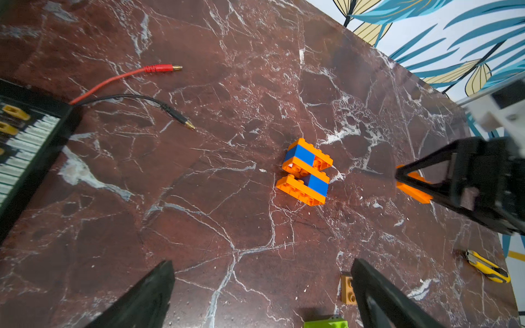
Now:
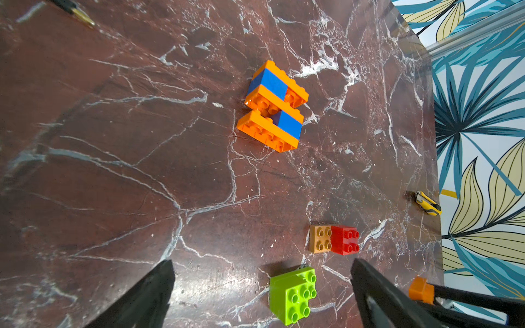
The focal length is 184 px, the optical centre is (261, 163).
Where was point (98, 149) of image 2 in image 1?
[189, 203]
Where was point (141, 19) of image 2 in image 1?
[218, 120]
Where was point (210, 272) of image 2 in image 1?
[253, 305]
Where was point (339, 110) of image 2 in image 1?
[364, 168]
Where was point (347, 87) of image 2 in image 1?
[370, 147]
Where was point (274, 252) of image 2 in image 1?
[307, 297]
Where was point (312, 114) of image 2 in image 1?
[338, 173]
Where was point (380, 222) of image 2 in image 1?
[422, 282]
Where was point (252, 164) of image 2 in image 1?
[288, 215]
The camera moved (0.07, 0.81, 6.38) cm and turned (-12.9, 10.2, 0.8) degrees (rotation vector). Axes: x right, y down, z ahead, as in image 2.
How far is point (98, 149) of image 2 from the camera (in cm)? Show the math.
In image 1: (189, 203)
Lens distortion: small
Without the rotation = (189, 203) rotated by (12.9, -10.2, -0.8) degrees = (151, 164)
Shift in x = 151 - 98 = 53 px
Pixels from centre = 151 - 261 = -110 px
Depth = (focal length * move right - pixels from centre * move ahead) / shift = (184 * 0.07 - (-110) * 6.38) / 53 = (12.88 - (-701.8)) / 53 = 714.68 / 53 = 13.5 cm
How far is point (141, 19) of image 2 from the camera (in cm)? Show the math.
In image 1: (218, 120)
Lens distortion: small, but non-square pixels can throw off triangulation
Depth by eye: about 15.9 cm
